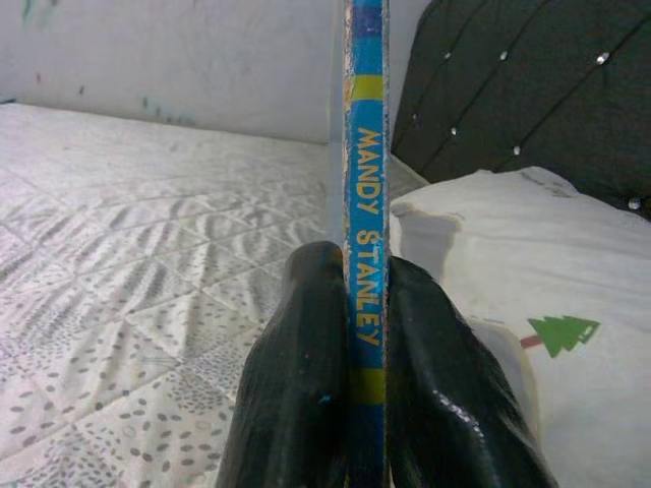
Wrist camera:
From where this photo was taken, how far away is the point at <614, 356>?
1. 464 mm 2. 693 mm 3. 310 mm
3
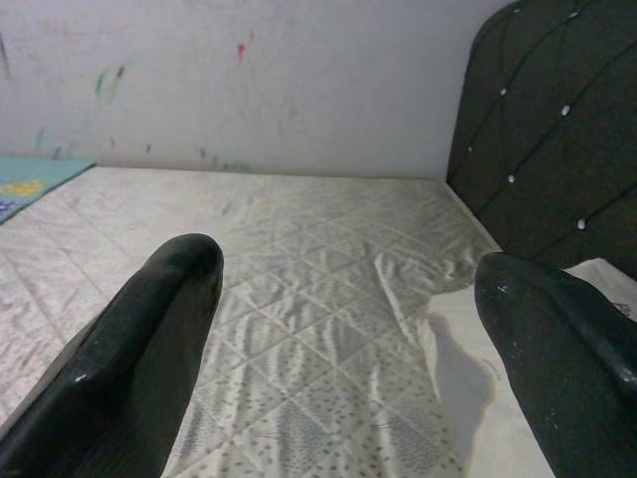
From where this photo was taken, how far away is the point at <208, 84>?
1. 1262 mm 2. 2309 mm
1
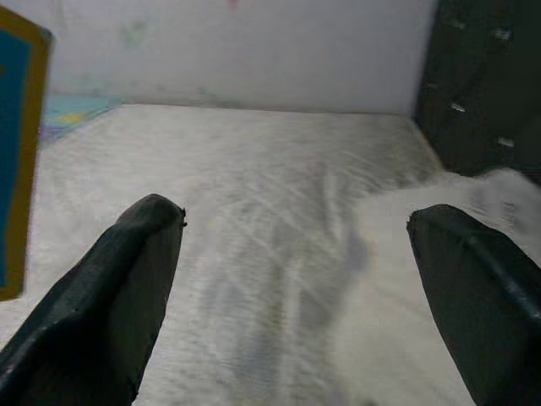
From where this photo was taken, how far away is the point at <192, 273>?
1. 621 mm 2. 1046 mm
1
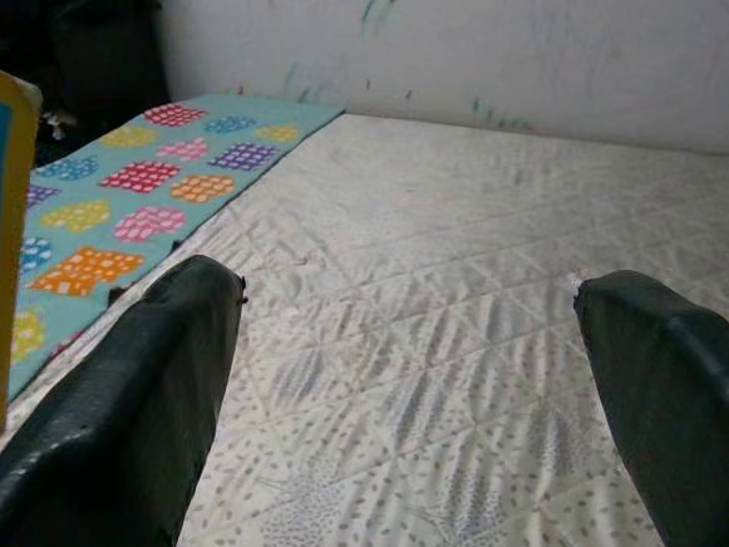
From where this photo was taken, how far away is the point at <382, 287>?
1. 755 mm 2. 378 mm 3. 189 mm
1
